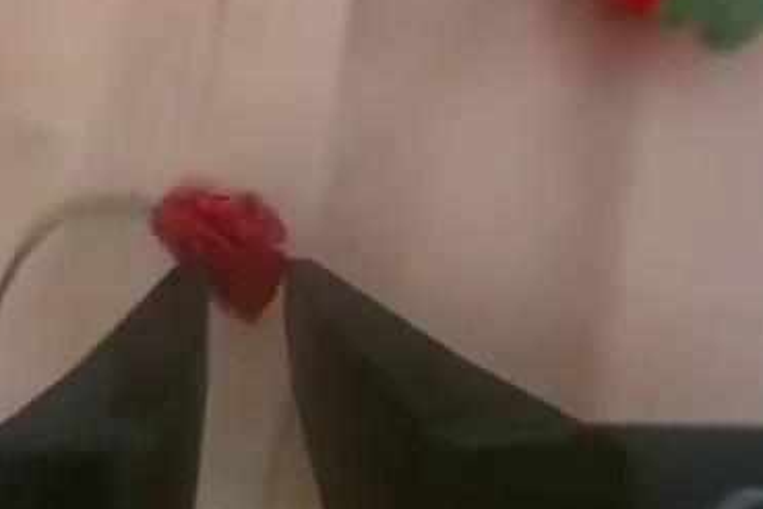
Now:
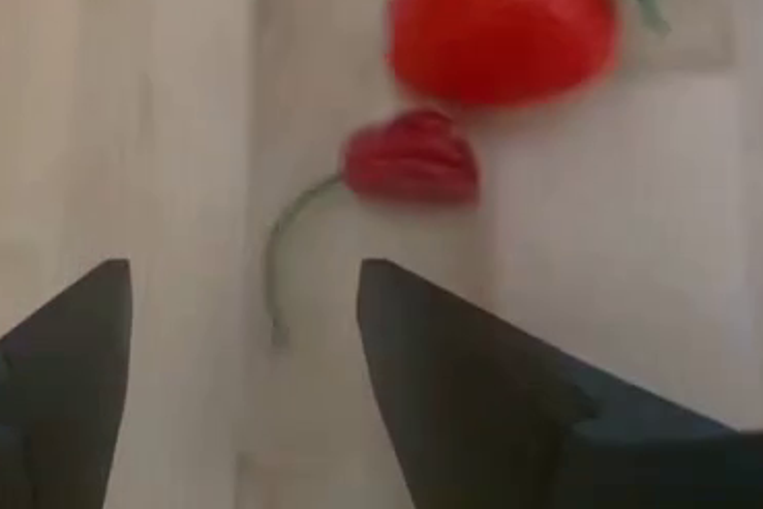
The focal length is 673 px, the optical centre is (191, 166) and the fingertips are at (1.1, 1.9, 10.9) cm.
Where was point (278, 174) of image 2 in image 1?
[380, 93]
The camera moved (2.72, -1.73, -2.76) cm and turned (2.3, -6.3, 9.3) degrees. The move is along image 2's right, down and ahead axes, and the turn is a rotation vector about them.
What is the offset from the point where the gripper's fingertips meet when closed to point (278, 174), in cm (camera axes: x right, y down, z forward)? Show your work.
Same point in image 1: (380, 93)
Lens distortion: small
With the camera's turn undone = (380, 93) rotated by (-2.3, 6.3, -9.3) degrees = (449, 81)
Shift in x = 449 - 278 = 171 px
Pixels from centre = 449 - 191 = 258 px
Depth = (focal length × move right - pixels from centre × move ahead) / shift = (673 × 2.72 - 258 × (-2.76)) / 171 = (1830.56 - (-712.08)) / 171 = 2542.64 / 171 = 14.9 cm
Right of the camera = (x - centre x) × depth / focal length = (278 - 191) × 14.9 / 673 = 1.9 cm
Down from the camera = (y - centre y) × depth / focal length = (174 - 166) × 14.9 / 673 = 0.2 cm
From the fingertips = (right, down, depth) - fingertips = (1.9, 0.2, 14.9) - (1.1, 1.9, 10.9) = (0.8, -1.7, 4.0) cm
Would closing now pinch that exact spot? no
